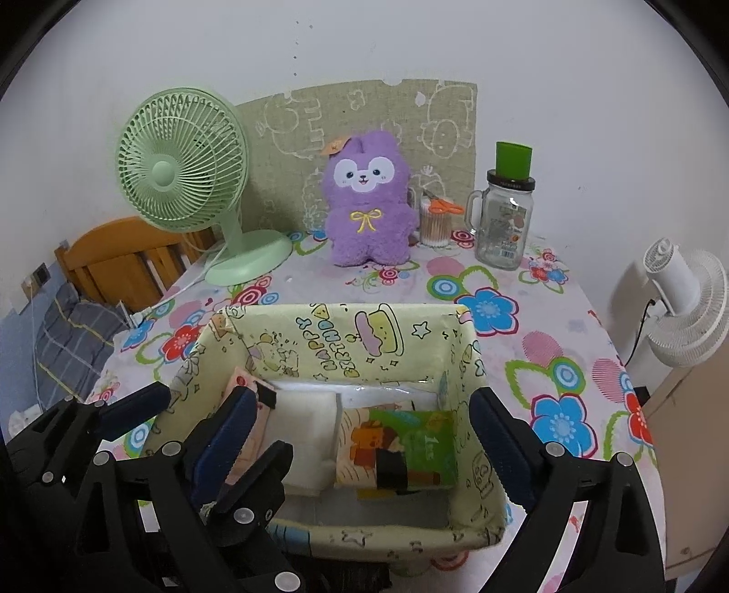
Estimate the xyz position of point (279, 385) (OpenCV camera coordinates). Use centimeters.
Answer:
(-7.8, 6.9, 25.0)

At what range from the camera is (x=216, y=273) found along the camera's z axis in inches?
16.70

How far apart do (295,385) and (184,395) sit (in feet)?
0.362

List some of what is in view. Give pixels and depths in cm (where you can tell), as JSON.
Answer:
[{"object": "green desk fan", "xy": [187, 169], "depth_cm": 26.2}, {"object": "white fan", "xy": [688, 301]}, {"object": "purple plush bunny", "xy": [369, 201], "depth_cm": 37.6}, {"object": "yellow cartoon-print fabric box", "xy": [346, 338], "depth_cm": 20.9}, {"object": "green-and-orange tissue pack", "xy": [401, 449], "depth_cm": 15.1}]

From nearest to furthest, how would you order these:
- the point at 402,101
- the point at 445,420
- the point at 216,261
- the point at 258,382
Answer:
the point at 445,420 < the point at 258,382 < the point at 402,101 < the point at 216,261

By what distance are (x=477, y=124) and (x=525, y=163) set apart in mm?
145

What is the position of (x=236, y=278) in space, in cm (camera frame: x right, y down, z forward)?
(-20.2, -5.5, 41.8)

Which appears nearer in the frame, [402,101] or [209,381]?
[209,381]

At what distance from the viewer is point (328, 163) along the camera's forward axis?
1.313ft

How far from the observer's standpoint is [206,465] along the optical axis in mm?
66

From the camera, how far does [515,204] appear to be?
321 mm

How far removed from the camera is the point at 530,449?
0.222 ft

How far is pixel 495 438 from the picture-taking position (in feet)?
0.281

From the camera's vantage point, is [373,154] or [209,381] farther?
[373,154]

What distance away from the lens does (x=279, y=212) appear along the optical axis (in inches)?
20.80

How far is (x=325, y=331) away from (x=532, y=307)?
274 mm

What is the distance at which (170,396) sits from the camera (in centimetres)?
13.8

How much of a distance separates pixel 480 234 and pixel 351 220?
19.4cm
